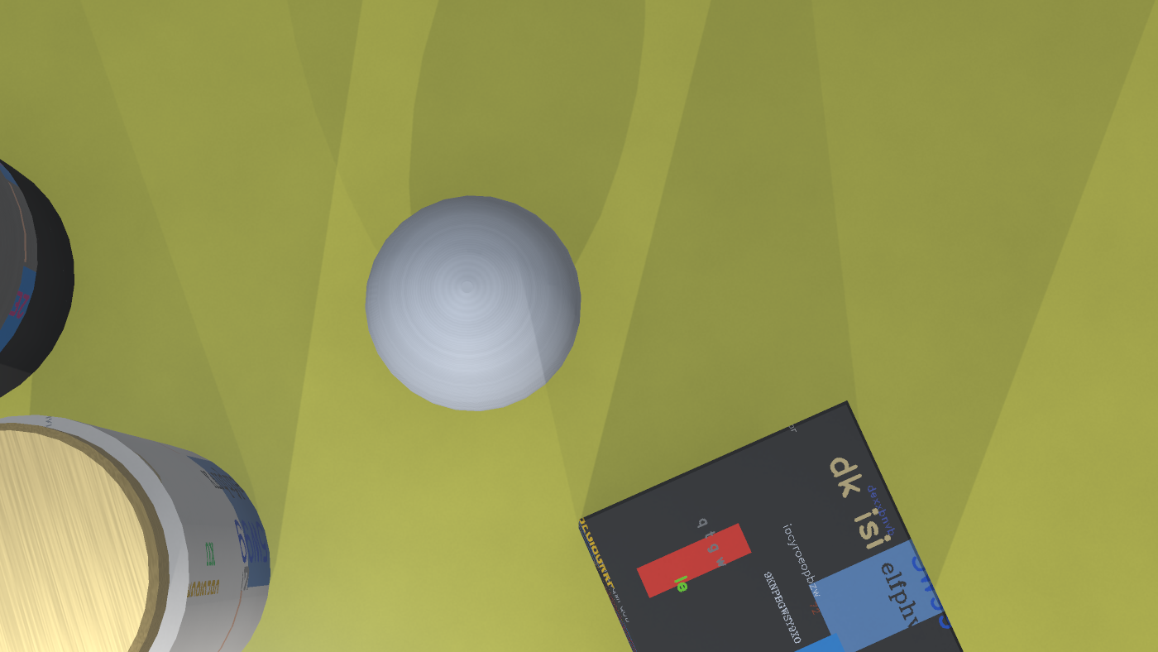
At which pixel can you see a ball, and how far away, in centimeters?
(473,303), 50.7 centimeters

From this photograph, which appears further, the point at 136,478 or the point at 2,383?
the point at 2,383

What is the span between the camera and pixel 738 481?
40.5 cm

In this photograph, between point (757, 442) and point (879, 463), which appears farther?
point (879, 463)

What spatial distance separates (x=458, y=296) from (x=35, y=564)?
0.476ft

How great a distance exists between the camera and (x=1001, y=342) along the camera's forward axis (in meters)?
0.573

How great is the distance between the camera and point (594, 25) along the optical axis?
1.923ft

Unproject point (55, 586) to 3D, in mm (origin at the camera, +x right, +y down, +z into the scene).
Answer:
(-126, 63, 420)

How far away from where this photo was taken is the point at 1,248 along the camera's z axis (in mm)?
502

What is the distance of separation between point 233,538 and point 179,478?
40 millimetres

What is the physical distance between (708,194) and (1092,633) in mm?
189

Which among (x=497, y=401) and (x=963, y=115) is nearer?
(x=497, y=401)

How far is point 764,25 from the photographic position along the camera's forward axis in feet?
1.923

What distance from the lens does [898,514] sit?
0.404 metres

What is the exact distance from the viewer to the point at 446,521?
565 mm

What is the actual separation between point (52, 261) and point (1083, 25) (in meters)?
0.347

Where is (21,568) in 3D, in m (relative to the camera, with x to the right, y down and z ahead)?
(-0.134, 0.058, 0.421)

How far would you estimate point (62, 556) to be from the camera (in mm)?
421
